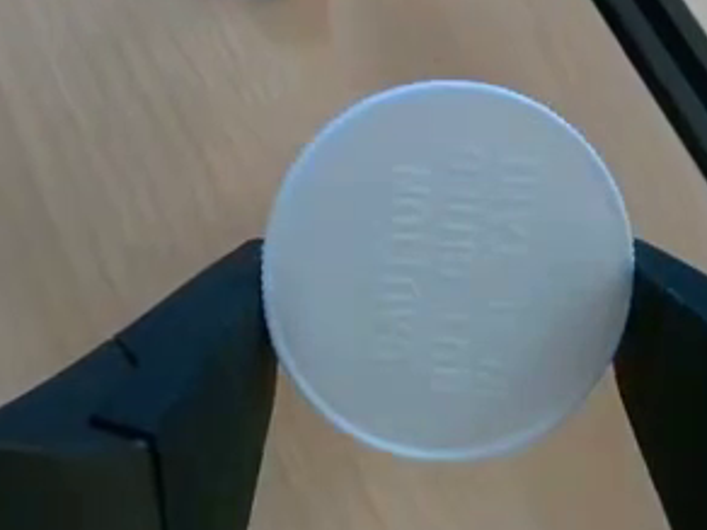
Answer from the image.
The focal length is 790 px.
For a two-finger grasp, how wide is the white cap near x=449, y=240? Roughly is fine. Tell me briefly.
Approximately 43 mm.
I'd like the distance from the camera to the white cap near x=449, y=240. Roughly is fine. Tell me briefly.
Roughly 91 mm from the viewpoint.
